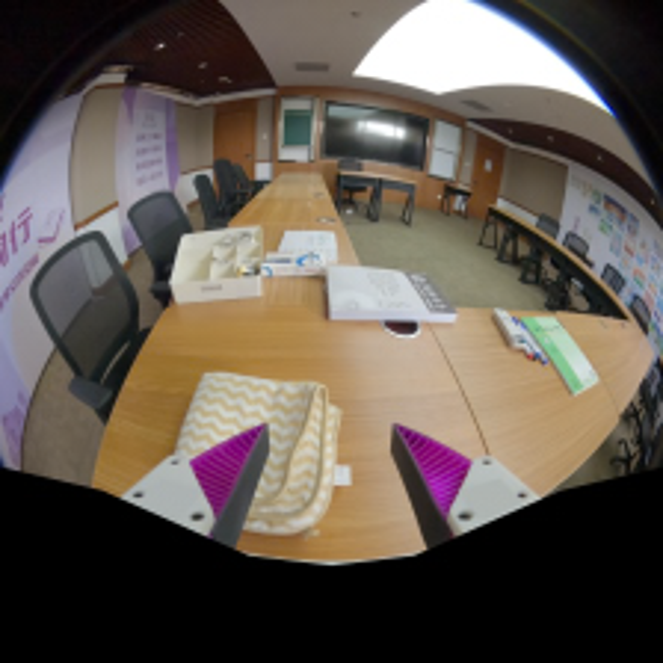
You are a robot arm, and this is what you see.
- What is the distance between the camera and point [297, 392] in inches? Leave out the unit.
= 11.8
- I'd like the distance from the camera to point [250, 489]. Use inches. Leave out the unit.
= 3.9
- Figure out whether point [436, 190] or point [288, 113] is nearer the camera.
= point [288, 113]
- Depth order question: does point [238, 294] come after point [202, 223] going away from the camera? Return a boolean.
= false
